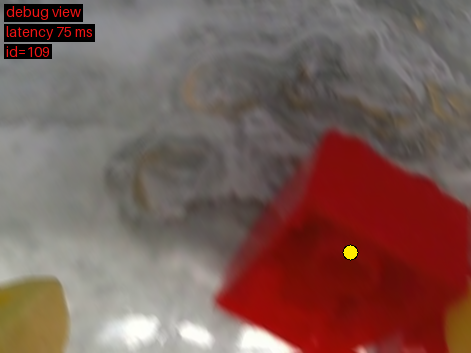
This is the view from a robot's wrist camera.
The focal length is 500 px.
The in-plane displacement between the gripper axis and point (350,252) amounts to 0.017 m to the right and 0.012 m up.
